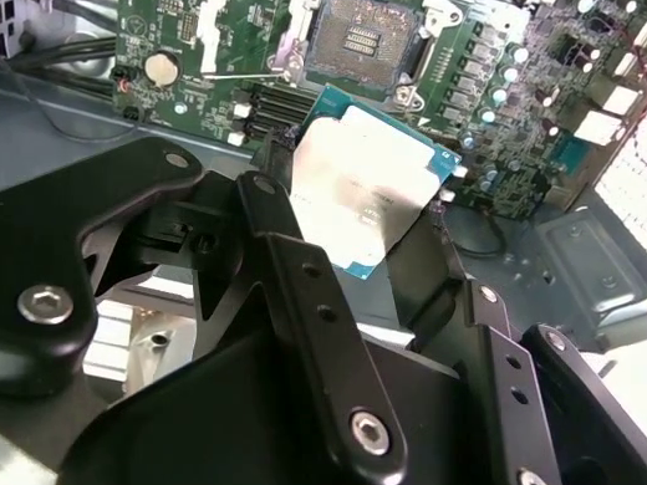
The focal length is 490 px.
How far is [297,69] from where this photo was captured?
0.296m

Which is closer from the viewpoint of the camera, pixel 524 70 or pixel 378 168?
pixel 378 168

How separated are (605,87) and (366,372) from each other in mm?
290

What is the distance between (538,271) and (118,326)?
0.375 meters

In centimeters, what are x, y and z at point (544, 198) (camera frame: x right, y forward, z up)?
(14.7, 32.9, 3.0)

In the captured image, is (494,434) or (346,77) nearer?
(494,434)

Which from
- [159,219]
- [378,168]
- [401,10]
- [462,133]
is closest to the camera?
[159,219]

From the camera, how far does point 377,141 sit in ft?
0.468

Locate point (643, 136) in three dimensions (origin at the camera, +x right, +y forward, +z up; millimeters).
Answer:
(181, 278, 60)

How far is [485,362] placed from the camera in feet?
0.303

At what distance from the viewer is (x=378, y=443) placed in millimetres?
64

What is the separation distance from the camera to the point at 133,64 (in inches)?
11.80

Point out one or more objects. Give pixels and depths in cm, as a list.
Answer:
- cpu [363,168]: 14.2 cm
- green board [513,113]: 31.7 cm

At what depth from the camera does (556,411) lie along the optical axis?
104 millimetres

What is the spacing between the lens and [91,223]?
7.9cm

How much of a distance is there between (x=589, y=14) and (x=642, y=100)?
5.8 centimetres

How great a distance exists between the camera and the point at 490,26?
0.921ft

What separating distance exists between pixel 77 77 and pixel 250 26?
0.128 metres
